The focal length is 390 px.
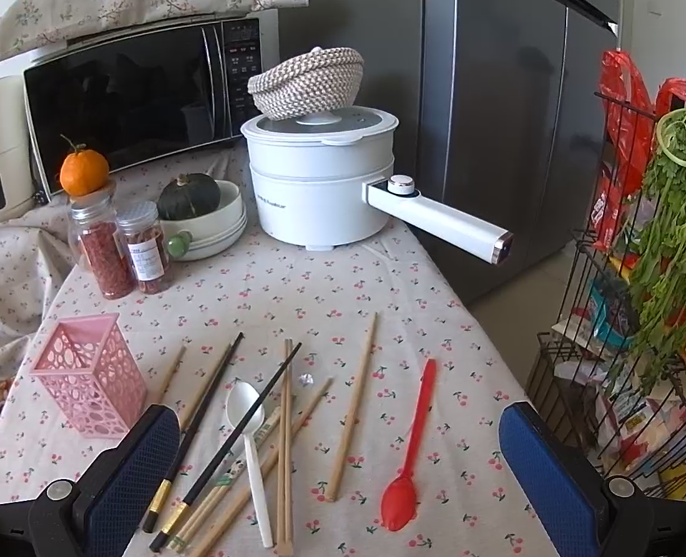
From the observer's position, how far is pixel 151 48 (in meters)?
0.521

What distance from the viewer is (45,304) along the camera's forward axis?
590mm

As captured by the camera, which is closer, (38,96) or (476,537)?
(476,537)

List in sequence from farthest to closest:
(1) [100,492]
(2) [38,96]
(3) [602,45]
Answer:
(3) [602,45] > (2) [38,96] > (1) [100,492]

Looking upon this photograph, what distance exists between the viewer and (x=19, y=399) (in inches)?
12.81

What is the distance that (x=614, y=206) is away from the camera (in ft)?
1.150

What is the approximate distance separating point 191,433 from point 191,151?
1.931 feet

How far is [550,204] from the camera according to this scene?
3.057 feet

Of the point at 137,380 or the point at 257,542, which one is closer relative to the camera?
the point at 257,542

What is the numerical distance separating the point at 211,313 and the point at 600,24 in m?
1.203

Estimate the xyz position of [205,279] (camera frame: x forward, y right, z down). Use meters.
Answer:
(0.522, -0.194, 0.001)

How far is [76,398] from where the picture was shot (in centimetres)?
27.0

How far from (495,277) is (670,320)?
2.341 feet

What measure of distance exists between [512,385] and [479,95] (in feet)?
1.600

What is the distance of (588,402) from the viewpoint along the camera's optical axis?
41.3 centimetres

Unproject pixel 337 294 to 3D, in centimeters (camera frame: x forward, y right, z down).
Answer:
(49.3, -0.7, 2.1)

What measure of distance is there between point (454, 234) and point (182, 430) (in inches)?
14.18

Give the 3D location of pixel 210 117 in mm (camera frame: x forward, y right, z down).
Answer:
(657, -251, -308)

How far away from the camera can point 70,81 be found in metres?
0.462

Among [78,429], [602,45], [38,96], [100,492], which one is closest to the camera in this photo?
[100,492]

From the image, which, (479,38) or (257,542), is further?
(479,38)

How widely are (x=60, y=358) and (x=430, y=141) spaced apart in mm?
623

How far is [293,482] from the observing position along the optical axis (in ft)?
0.928
